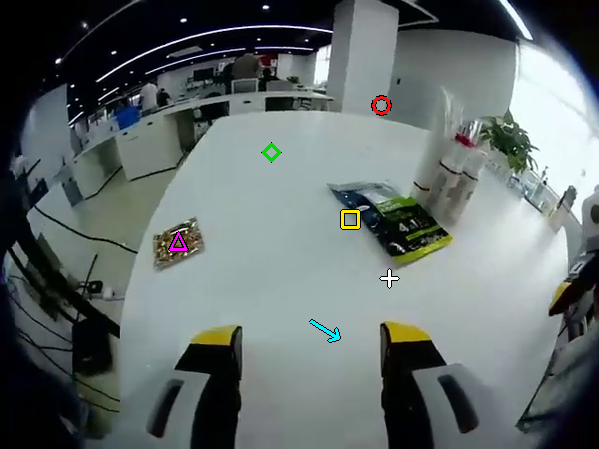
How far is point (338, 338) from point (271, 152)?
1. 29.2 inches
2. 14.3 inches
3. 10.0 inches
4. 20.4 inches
2
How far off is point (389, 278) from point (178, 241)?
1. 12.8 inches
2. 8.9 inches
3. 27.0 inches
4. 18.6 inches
2
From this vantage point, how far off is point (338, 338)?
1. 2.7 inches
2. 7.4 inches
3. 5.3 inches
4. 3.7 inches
3
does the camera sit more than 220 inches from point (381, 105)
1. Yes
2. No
2
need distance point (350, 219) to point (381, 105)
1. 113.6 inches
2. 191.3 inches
1
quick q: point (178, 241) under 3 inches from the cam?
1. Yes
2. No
2
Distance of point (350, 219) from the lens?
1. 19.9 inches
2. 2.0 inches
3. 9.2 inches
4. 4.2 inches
3
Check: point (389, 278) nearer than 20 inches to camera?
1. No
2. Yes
2
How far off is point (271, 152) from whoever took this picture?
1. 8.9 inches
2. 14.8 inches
2
